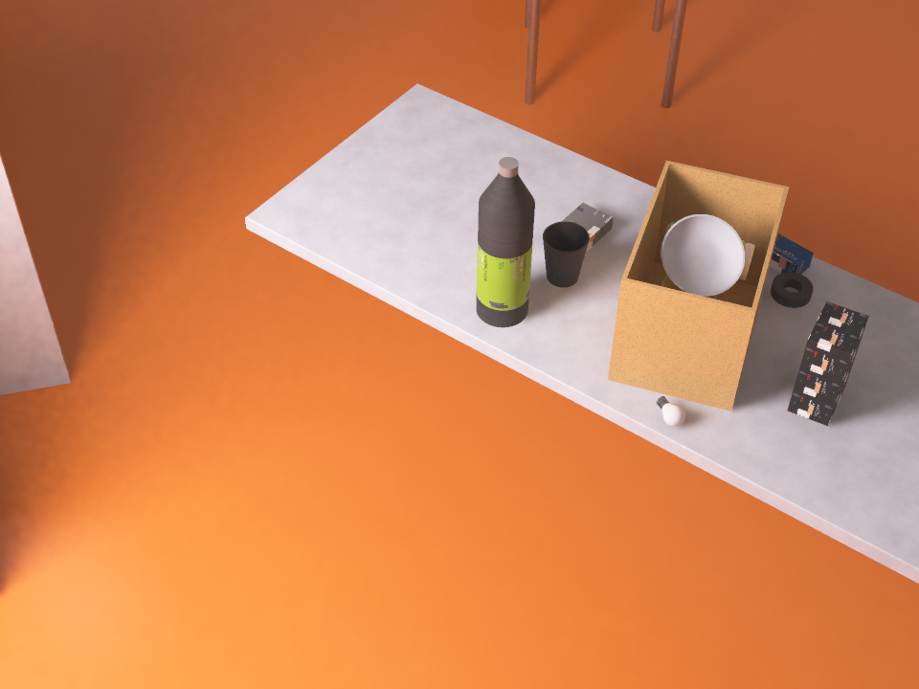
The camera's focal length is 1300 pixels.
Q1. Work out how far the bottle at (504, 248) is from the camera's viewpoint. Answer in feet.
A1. 6.7 ft

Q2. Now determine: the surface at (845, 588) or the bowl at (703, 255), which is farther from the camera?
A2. the surface at (845, 588)

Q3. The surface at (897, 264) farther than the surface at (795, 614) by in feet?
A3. 2.2 ft

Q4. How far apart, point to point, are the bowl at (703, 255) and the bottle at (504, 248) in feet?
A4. 1.0 ft

